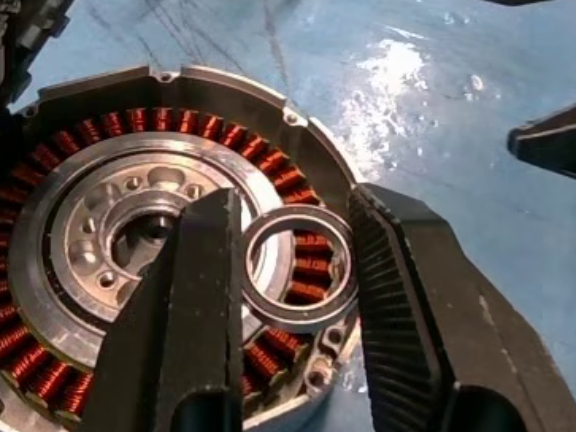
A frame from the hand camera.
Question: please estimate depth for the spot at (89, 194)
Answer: I'd estimate 137 mm.

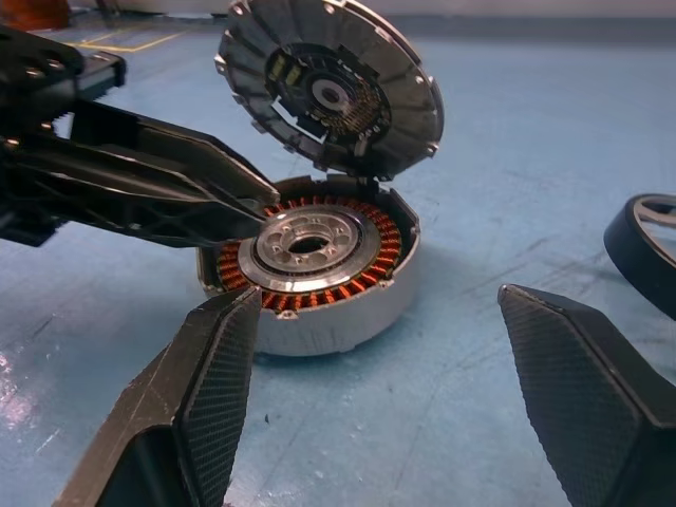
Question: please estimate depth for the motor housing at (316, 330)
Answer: I'd estimate 153 mm.

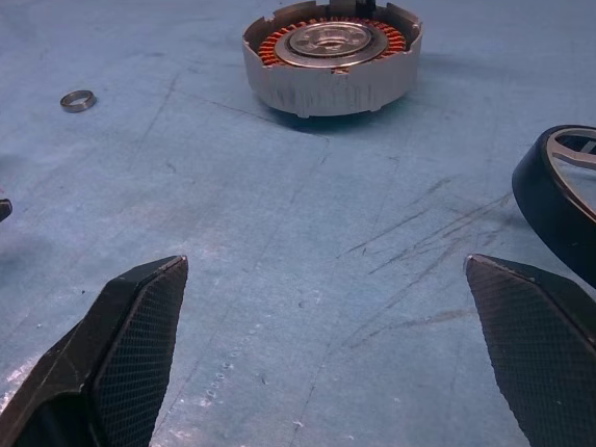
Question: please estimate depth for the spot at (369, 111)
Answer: I'd estimate 228 mm.

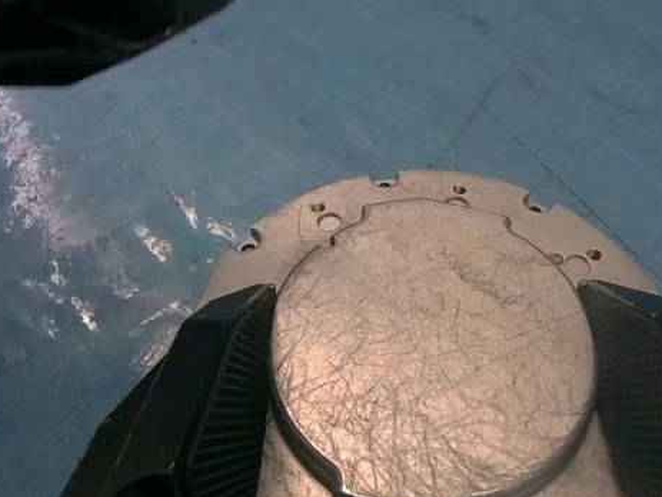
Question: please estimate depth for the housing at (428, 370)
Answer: I'd estimate 91 mm.

